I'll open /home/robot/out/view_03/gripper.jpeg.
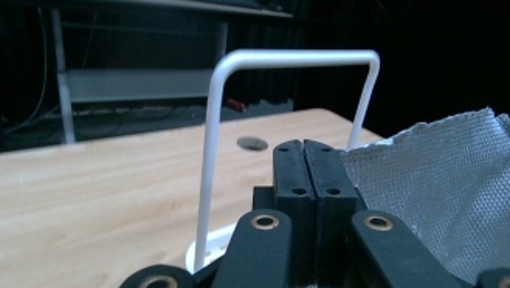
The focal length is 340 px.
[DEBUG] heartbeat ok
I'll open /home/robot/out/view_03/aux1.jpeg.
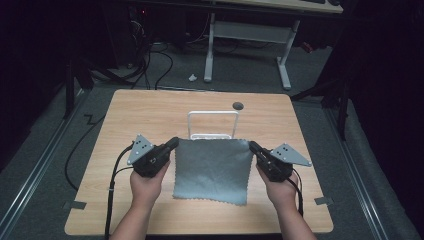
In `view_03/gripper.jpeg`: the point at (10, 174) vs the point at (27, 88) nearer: point at (10, 174)
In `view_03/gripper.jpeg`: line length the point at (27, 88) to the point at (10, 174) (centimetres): 160.6
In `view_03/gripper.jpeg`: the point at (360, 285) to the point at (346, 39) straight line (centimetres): 149.5
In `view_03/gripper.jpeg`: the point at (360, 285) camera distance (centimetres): 7.0
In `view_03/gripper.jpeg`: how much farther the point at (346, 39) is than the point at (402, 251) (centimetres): 137.5
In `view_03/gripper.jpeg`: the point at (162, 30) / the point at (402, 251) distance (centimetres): 203.2
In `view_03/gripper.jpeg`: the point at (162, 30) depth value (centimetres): 190.4
